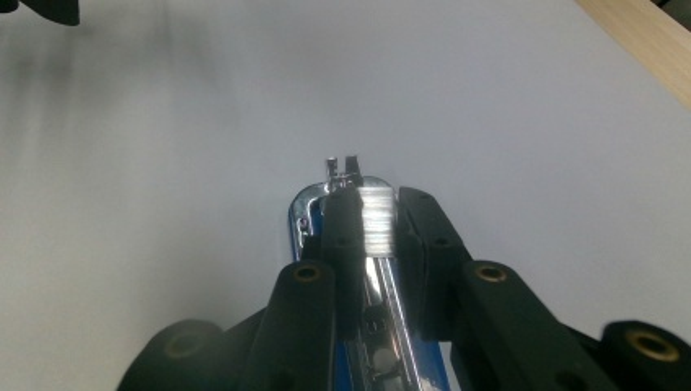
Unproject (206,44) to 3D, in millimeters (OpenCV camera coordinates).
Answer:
(-105, -114, 268)

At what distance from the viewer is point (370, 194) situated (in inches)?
3.77

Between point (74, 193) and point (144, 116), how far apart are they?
2.47 inches

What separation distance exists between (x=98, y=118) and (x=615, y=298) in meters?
0.309

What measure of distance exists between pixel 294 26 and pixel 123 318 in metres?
0.233

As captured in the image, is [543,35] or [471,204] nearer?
[471,204]

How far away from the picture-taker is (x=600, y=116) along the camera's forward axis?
22.6cm

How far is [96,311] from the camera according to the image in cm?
16.2

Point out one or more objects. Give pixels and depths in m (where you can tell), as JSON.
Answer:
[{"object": "stapler", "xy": [315, 209]}, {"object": "short silvery staple strip", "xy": [375, 222], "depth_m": 0.093}]

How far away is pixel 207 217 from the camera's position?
188mm

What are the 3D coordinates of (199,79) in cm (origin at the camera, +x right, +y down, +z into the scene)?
(-10.2, -8.1, 24.7)

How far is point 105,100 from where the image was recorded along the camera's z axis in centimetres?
23.6

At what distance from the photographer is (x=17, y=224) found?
0.611 feet

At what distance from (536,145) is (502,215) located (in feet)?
0.189

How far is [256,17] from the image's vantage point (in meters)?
0.288

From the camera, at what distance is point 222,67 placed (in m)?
0.254

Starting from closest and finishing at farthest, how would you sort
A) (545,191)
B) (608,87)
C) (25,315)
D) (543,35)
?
(25,315), (545,191), (608,87), (543,35)

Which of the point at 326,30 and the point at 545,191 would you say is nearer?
the point at 545,191
